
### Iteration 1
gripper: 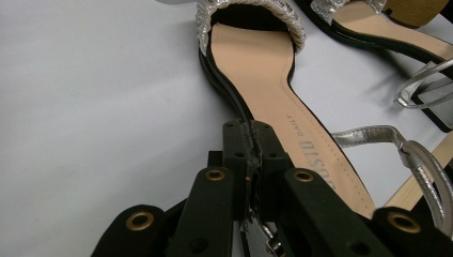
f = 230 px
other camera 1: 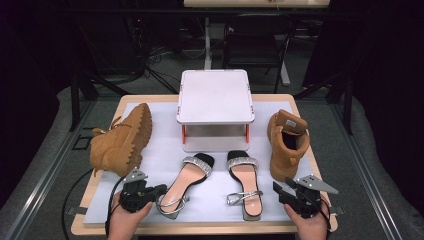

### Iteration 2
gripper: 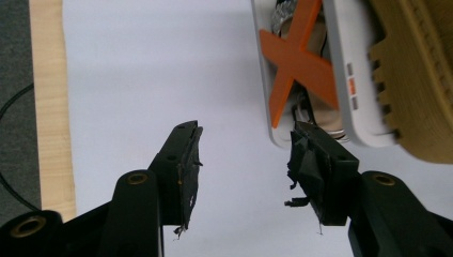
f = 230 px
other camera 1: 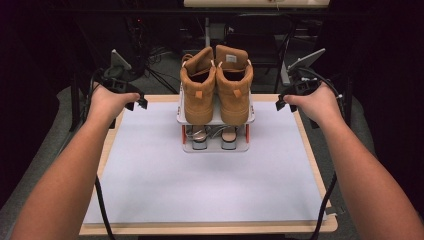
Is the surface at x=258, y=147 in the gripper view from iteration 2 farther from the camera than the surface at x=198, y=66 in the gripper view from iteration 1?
yes
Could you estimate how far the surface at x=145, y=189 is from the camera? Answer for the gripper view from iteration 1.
approximately 13.4 cm
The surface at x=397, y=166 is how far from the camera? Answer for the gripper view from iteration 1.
approximately 19.8 cm
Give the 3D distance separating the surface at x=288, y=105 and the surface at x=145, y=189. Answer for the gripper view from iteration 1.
approximately 10.2 cm
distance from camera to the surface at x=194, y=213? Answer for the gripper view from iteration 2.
approximately 31.6 cm
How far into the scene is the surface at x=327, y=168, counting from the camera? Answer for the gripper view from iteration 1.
approximately 10.1 cm
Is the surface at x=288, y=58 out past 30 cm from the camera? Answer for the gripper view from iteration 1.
no
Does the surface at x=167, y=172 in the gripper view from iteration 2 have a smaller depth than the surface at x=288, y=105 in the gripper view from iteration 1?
yes
